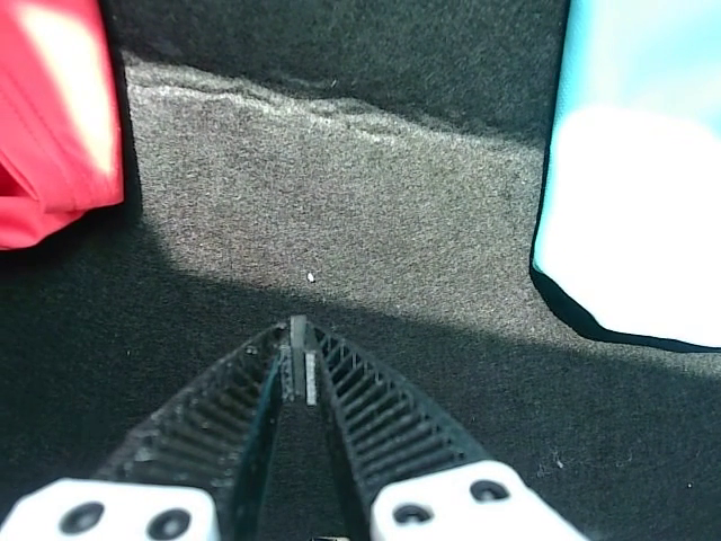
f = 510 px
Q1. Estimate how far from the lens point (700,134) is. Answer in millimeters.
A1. 194 mm

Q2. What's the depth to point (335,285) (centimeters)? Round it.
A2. 21 cm

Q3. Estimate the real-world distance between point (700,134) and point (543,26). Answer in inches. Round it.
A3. 3 in

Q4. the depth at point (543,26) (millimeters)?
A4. 184 mm

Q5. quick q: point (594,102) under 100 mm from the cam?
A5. No

